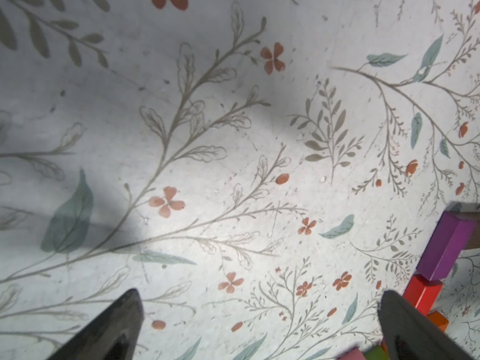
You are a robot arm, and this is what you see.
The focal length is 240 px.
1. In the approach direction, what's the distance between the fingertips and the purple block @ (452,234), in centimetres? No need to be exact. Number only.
9
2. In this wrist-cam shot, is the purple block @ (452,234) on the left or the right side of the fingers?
right
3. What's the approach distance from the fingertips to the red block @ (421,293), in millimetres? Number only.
84
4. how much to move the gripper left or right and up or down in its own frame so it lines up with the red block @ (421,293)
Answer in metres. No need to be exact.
0.14 right, 0.11 down
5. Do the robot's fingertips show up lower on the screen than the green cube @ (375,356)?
No.
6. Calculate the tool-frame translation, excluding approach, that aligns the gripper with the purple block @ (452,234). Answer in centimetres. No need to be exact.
16 right, 5 down
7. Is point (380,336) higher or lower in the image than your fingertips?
Lower.
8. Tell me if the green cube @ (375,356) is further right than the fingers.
Yes.
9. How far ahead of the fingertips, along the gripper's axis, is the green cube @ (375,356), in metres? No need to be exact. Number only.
0.07
